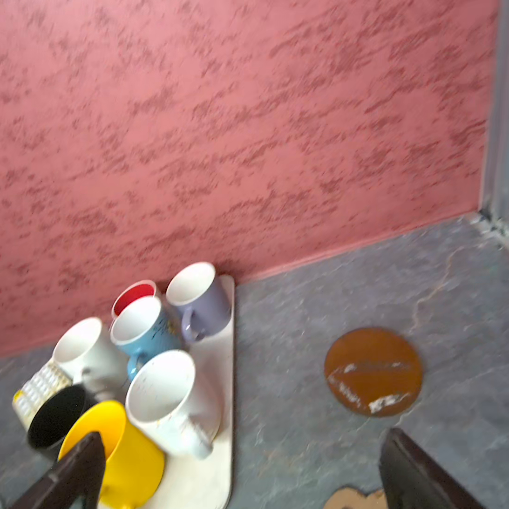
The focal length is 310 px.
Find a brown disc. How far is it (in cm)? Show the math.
Location: (372, 371)
Edge pixels: (369, 416), (377, 327)
Span in pixels = sqrt((377 - 369)^2 + (416 - 327)^2) = 89 px
Actual span: about 11.0 cm
Depth = focal length * actual span / span in pixels = 310 * 11.0 / 89 = 38.3 cm
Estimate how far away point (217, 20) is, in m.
0.39
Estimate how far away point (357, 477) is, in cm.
31.6
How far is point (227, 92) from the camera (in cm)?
43.6
